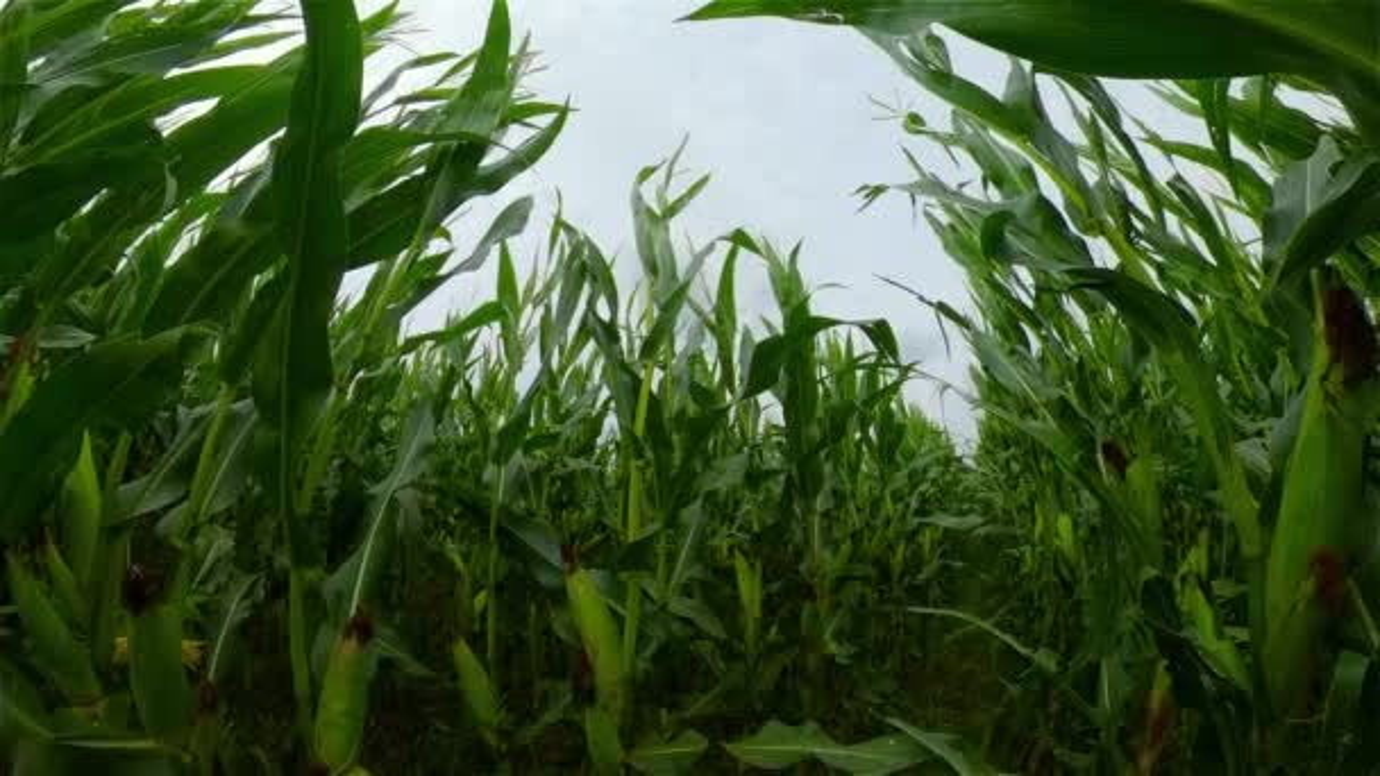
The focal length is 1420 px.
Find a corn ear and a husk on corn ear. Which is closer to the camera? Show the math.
Corn ear: at (80, 513), depth ≈ 201.6 cm
Husk on corn ear: at (598, 638), depth ≈ 241.8 cm
Comparison: 201.6 < 241.8
Closer to the camera: corn ear
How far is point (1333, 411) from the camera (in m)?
1.63
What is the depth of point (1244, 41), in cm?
131.8
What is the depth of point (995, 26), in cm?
134.5
